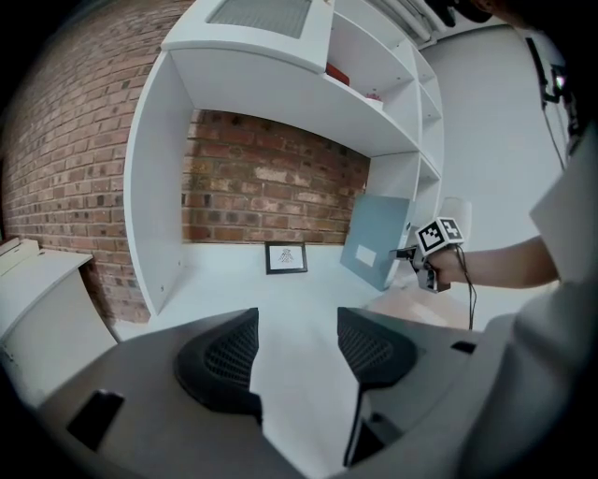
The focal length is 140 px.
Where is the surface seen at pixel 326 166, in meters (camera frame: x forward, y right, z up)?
(0.568, 0.123, 0.316)

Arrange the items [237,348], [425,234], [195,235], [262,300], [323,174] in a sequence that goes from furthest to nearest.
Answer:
[323,174] → [195,235] → [262,300] → [425,234] → [237,348]

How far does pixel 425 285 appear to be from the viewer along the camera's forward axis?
0.260m

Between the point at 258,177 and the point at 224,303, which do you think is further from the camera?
the point at 258,177

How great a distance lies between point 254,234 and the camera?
0.545m

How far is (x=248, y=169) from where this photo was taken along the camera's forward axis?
46.2 cm

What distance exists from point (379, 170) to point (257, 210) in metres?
0.526

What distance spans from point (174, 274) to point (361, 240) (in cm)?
64.0

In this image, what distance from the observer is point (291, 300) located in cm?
35.7

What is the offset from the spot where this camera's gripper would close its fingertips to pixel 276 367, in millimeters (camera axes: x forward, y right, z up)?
(76, -44, -159)

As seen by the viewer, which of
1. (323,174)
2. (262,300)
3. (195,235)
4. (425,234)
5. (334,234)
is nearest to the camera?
(425,234)

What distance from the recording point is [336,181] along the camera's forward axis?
1.997 feet

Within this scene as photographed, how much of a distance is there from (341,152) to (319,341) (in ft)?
2.298

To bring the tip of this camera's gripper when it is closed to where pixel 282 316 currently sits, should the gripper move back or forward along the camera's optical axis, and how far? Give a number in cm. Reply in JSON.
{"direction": "forward", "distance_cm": 19.0}

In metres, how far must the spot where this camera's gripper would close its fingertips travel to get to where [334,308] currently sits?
0.286

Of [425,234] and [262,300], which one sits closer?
[425,234]

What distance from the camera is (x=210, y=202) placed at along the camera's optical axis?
44.8cm

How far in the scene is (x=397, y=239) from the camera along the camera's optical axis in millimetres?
396

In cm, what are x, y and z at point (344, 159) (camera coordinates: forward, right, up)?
(58.9, 21.4, 36.8)

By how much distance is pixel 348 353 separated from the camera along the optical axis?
7.5 centimetres

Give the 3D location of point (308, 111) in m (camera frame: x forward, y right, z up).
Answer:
(0.315, 0.030, 0.354)

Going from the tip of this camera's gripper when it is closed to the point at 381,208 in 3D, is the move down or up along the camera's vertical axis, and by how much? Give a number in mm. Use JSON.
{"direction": "up", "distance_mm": 162}

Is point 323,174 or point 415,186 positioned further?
point 323,174

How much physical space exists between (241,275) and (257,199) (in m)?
0.277

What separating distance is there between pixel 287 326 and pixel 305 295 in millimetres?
122

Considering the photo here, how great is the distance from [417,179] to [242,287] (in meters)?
0.656

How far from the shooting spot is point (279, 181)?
1.700ft
